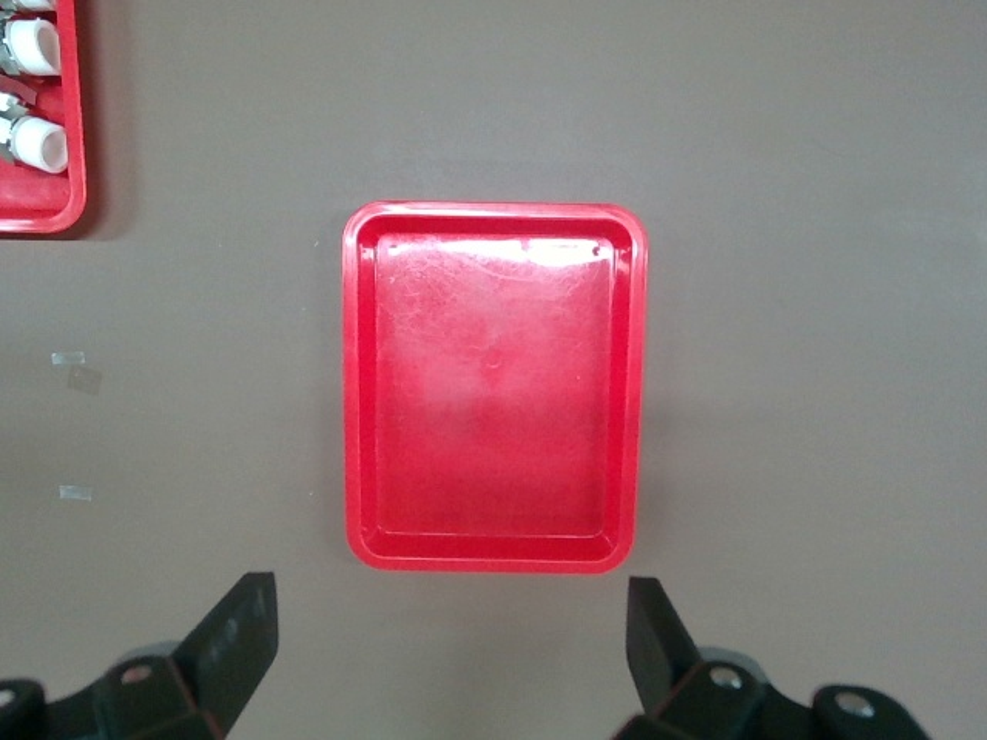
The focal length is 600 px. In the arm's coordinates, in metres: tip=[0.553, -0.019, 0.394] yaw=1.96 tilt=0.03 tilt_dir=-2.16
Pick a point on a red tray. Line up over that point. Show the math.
Red tray: pixel (491, 386)
Going straight down, the gripper lands at: (489, 398)
Gap right in the image ≈ 0.000 m
Gap up in the image ≈ 0.012 m
Image right, in the arm's axes = (cos(yaw), sin(yaw)) = (cos(1.96), sin(1.96)) = (-0.379, 0.925)
Image up, in the arm's axes = (-sin(yaw), cos(yaw)) = (-0.925, -0.379)
Move = gap right × image right + gap up × image up = 0.000 × (-0.379, 0.925) + 0.012 × (-0.925, -0.379) = (-0.011, -0.005) m
New position = tip + move = (0.553, -0.019) + (-0.011, -0.005) = (0.542, -0.024) m
Length of the move = √((-0.011)² + (-0.005)²) = 0.012 m
Lined up before moving (within 0.02 m)? 0.012 < 0.02, so yes
